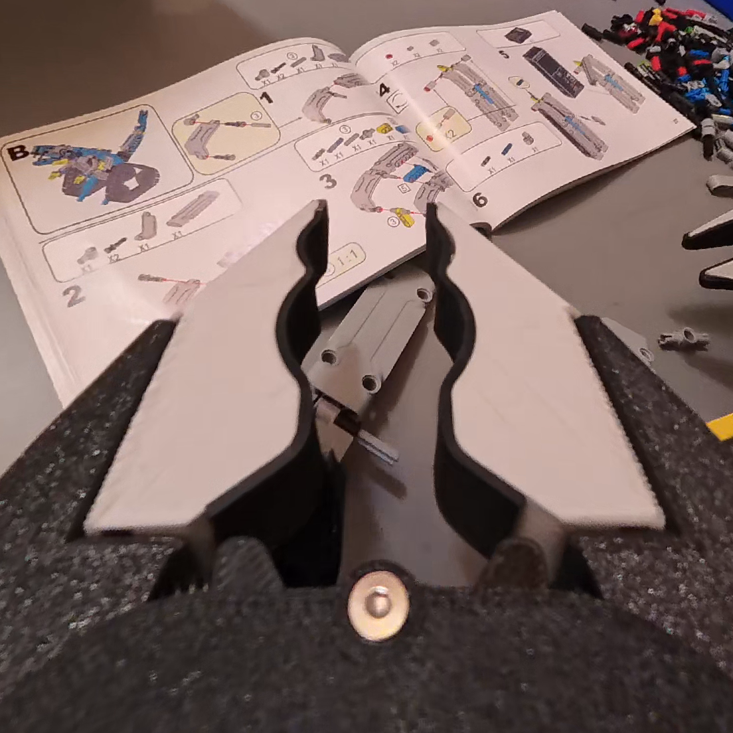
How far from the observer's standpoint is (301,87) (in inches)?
8.77

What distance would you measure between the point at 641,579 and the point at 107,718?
0.171ft

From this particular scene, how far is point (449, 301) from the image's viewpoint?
10.4 cm

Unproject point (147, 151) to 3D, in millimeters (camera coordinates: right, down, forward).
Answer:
(-91, -91, 211)

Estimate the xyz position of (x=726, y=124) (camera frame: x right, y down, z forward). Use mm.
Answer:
(233, -158, 313)

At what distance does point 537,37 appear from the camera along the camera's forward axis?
12.26 inches

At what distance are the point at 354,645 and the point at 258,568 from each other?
1.4cm

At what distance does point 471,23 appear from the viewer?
1.007 feet

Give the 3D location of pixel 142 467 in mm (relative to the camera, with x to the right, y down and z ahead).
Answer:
(-29, 11, 74)

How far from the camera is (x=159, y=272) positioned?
0.638ft

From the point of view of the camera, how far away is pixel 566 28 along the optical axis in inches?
12.77

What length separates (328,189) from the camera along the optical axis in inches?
8.23

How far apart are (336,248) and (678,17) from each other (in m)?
0.375

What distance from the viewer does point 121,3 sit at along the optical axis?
0.815ft

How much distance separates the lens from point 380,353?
0.191 meters
